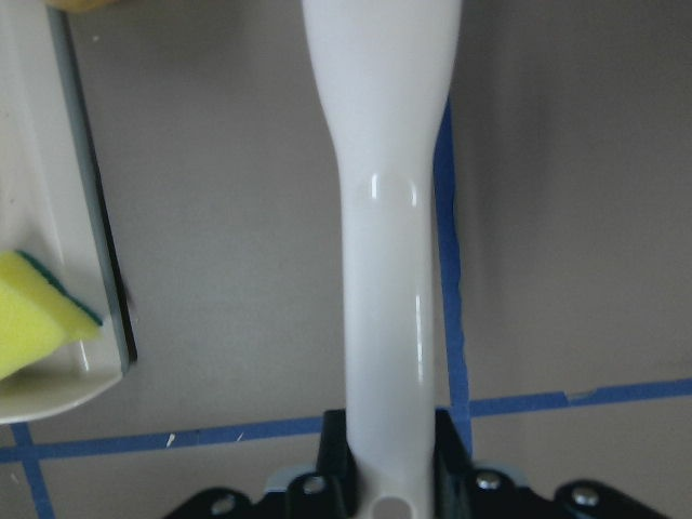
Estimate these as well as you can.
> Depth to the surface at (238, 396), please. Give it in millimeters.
266 millimeters
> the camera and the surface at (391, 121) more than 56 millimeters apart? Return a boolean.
true
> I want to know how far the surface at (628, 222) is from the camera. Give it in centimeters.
23.8 centimeters
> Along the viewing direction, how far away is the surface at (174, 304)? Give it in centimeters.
25.5 centimeters
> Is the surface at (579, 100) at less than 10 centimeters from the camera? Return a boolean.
false
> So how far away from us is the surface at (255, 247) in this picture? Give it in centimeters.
24.6 centimeters
